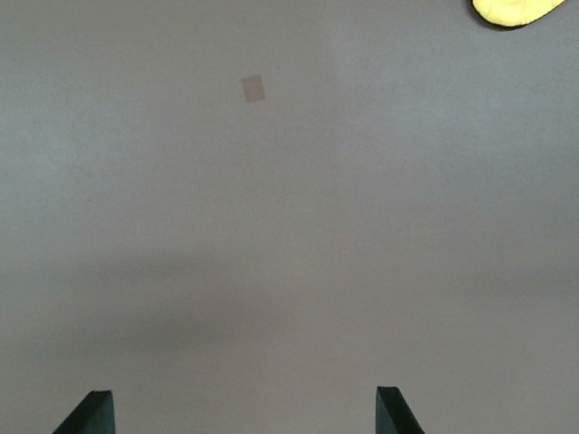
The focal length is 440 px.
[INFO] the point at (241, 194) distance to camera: 550 millimetres
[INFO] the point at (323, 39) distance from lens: 528 millimetres
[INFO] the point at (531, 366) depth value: 564 millimetres
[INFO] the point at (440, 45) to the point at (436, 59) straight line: 17 millimetres
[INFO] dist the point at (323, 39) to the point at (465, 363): 440 millimetres
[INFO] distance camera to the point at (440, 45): 525 millimetres
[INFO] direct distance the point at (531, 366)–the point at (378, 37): 451 millimetres
